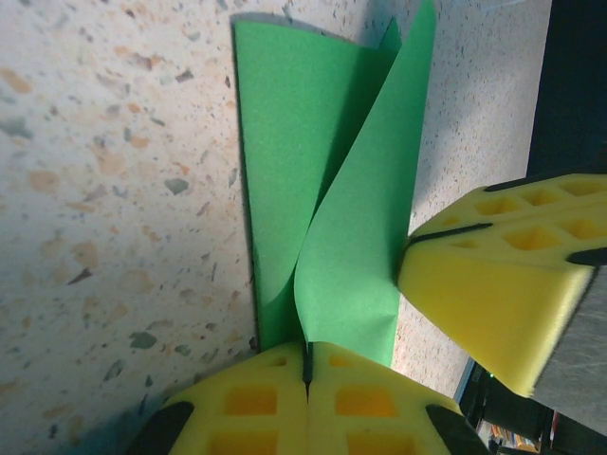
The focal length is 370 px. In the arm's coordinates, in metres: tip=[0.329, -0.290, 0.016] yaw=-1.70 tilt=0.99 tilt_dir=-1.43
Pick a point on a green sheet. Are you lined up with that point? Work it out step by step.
Green sheet: at (332, 108)
Where the gripper would land if lowered straight down: (285, 353)
Error right in the picture ≈ 0.013 m
Error up in the picture ≈ 0.062 m
Picture right, in the arm's axes = (cos(yaw), sin(yaw)) = (cos(-1.70), sin(-1.70)) = (-0.129, -0.992)
Picture up, in the arm's axes = (-sin(yaw), cos(yaw)) = (0.992, -0.129)
Move = error right · picture right + error up · picture up = 0.013 · (-0.129, -0.992) + 0.062 · (0.992, -0.129) = (0.060, -0.021) m
Goal = tip + move = (0.329, -0.290) + (0.060, -0.021) = (0.389, -0.311) m
Distance to move = √(0.060² + (-0.021)²) = 0.064 m
Lined up (within 0.02 m)? 0.064 ≥ 0.02, so no
